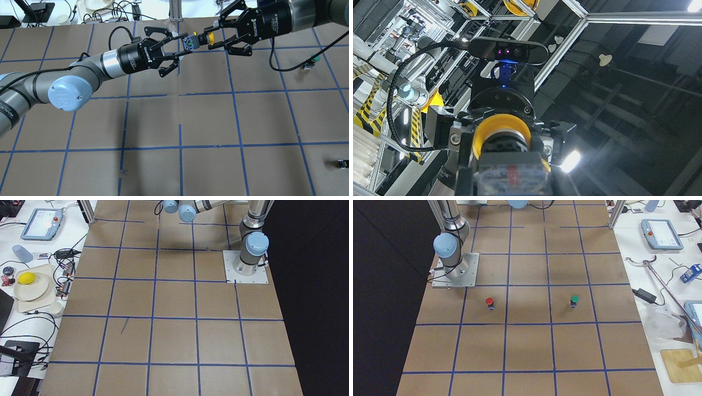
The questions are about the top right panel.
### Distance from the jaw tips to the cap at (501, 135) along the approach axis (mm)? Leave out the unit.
38

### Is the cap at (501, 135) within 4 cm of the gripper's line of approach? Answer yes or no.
yes

